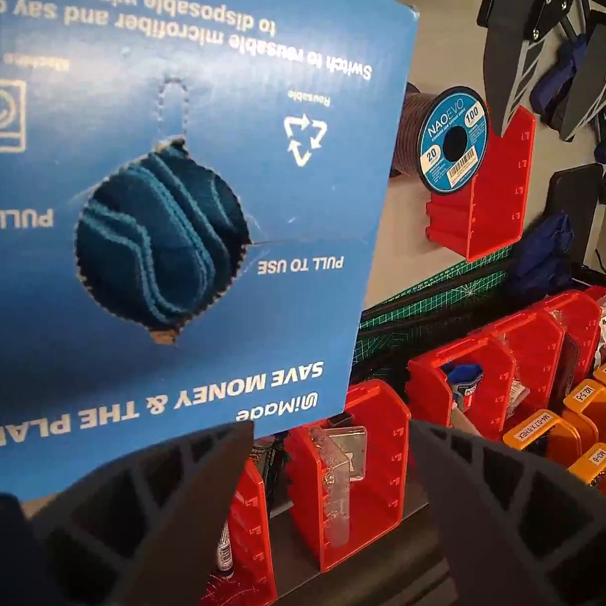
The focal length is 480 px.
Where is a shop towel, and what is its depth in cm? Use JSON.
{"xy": [162, 249], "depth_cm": 16.1}
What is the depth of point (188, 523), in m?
0.085
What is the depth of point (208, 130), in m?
0.143
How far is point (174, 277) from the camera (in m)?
0.166
